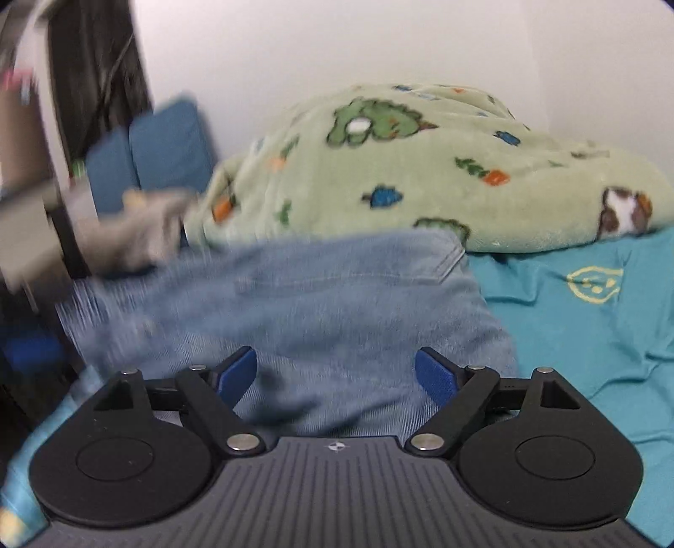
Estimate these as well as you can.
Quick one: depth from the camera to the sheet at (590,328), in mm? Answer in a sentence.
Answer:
Along the camera's viewing axis, the sheet at (590,328) is 201 millimetres out.
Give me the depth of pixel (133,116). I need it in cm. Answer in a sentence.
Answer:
The distance between the lens and pixel (133,116) is 110.7 centimetres.
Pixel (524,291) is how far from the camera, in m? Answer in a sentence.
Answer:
The camera sees pixel (524,291) at a depth of 0.280 metres.
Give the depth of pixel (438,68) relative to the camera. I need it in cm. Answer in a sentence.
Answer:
Pixel (438,68) sits 82.5 centimetres from the camera.
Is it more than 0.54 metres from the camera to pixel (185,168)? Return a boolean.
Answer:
True
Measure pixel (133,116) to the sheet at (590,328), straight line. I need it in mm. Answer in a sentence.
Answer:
The 3D distance between pixel (133,116) and the sheet at (590,328) comes to 1674 millimetres.
